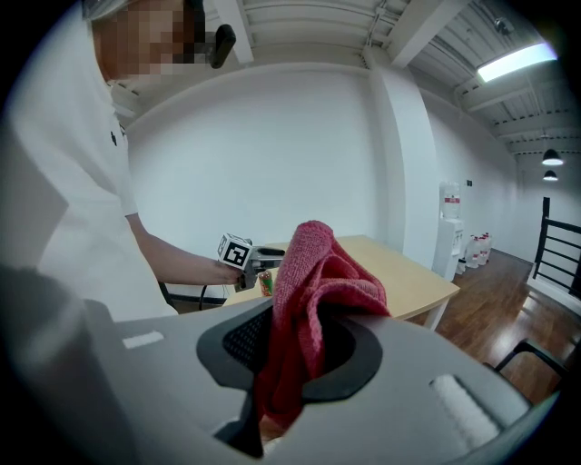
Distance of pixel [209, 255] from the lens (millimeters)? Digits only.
1364
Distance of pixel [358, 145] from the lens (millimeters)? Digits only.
1128
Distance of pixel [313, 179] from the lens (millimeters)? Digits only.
1204
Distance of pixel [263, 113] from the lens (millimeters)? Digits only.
1059
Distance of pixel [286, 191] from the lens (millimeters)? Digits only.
1228
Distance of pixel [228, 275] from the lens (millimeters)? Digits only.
323
